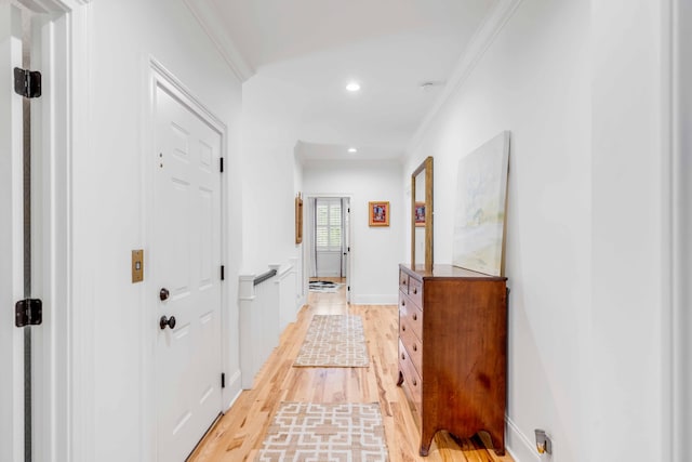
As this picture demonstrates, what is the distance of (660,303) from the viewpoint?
0.44 meters

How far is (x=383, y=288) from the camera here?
5930mm

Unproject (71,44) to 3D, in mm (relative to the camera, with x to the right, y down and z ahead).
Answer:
(-854, -580, 1110)

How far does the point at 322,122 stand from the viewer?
4.04m

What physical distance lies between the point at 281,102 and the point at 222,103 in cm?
117

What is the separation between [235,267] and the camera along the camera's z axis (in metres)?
2.52

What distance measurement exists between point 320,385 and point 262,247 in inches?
96.2

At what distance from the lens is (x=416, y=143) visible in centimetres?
461

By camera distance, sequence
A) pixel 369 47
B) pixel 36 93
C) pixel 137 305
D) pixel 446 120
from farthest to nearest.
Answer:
pixel 446 120
pixel 369 47
pixel 137 305
pixel 36 93

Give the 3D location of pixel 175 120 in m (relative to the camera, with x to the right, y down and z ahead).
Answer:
(-0.84, -0.54, 1.75)

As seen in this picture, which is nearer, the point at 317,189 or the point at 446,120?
the point at 446,120

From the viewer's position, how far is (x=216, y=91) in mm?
2232

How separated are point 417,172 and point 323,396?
105 inches

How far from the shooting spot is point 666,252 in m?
0.44

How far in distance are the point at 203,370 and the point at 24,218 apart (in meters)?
1.29

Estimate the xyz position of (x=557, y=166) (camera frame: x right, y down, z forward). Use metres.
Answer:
(0.87, -0.27, 1.47)

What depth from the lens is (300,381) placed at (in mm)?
2850

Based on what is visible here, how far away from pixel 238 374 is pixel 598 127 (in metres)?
2.66

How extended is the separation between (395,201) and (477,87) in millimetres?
3605

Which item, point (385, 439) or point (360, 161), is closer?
point (385, 439)

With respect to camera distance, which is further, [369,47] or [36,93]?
[369,47]

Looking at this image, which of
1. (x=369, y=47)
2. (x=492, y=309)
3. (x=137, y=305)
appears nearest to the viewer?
(x=137, y=305)

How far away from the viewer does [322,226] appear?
9430mm
